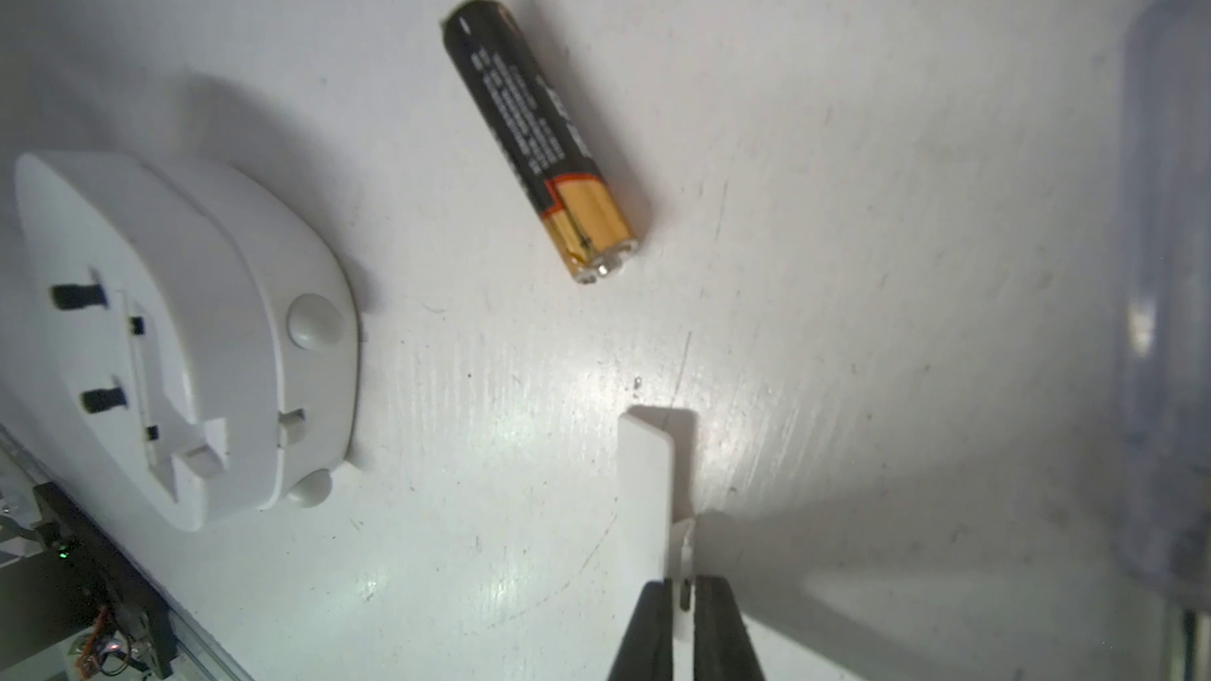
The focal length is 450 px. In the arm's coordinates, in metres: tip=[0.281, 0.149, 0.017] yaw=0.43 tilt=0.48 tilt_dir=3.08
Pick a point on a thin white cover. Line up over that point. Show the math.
Thin white cover: pixel (647, 469)
Going straight down, the gripper lands at: (664, 578)
Gap right in the image ≈ -0.004 m
Gap up in the image ≈ 0.024 m
Image right, in the arm's axes = (cos(yaw), sin(yaw)) = (cos(0.43), sin(0.43)) = (0.909, 0.417)
Image up, in the arm's axes = (-sin(yaw), cos(yaw)) = (-0.417, 0.909)
Move = gap right · image right + gap up · image up = -0.004 · (0.909, 0.417) + 0.024 · (-0.417, 0.909) = (-0.014, 0.020) m
Target = tip + move = (0.281, 0.149) + (-0.014, 0.020) = (0.267, 0.169) m
Distance to move = √((-0.014)² + 0.020²) = 0.024 m
Already lined up (within 0.02 m)? 0.024 ≥ 0.02, so no
